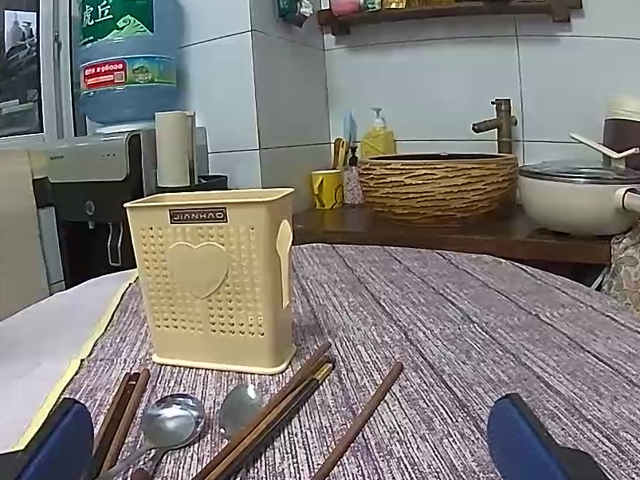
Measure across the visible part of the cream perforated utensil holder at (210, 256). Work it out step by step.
Physical span ≈ 13.7 cm
Edges: (140, 282), (290, 280)
Span in pixels = √((290 − 140)² + (282 − 280)²) = 150 px
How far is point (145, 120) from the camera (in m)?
1.135
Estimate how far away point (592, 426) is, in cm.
28.8
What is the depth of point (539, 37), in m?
1.110
